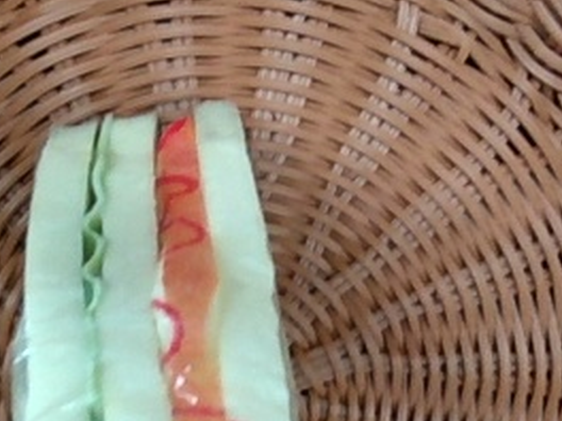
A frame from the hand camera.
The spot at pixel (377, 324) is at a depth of 22 cm.
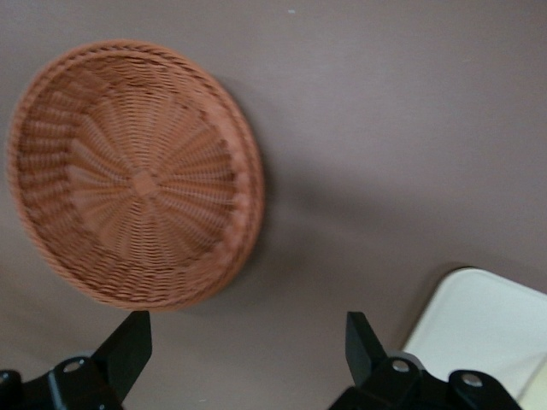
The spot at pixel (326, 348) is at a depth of 41 cm.
